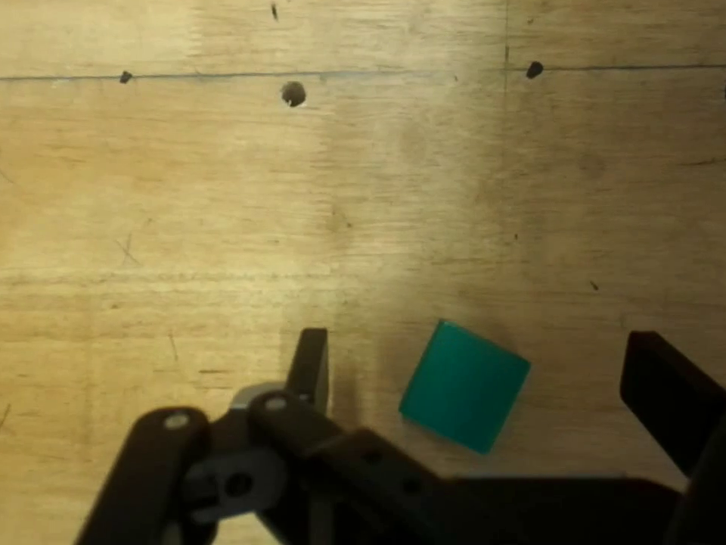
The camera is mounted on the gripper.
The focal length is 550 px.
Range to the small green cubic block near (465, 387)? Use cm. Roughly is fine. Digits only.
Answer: 18
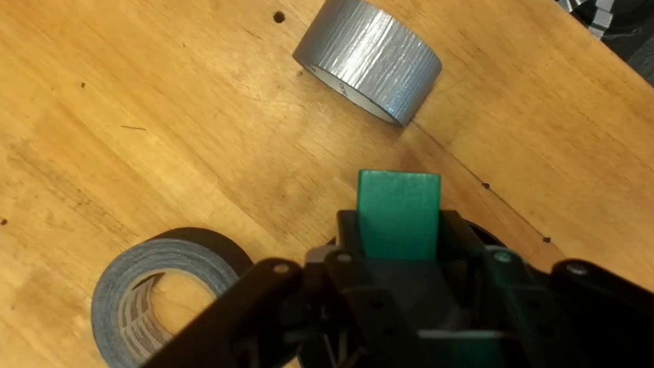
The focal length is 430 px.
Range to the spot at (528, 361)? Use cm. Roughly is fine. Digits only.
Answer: 8
